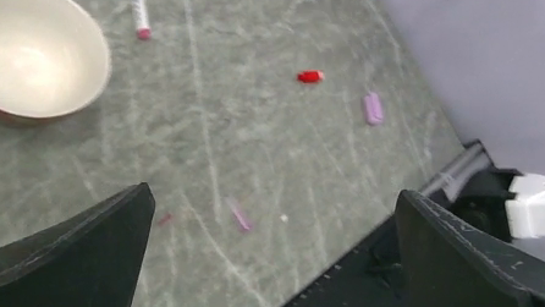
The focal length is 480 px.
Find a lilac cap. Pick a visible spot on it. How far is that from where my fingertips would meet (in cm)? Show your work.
Where the fingertips would meet: at (272, 198), depth ~ 14.9 cm
Lilac cap: at (373, 107), depth ~ 67.6 cm
Ahead = object depth - fingertip depth = 67.6 - 14.9 = 52.7 cm
Right of the fingertips ~ 12.1 cm
Down from the fingertips ~ -6.6 cm
Total distance = sqrt(ahead**2 + right**2 + down**2) = sqrt(52.7**2 + 12.1**2 + (-6.6)**2) = 54.5 cm
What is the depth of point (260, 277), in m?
0.475
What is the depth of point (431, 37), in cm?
84.7
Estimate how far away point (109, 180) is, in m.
0.417
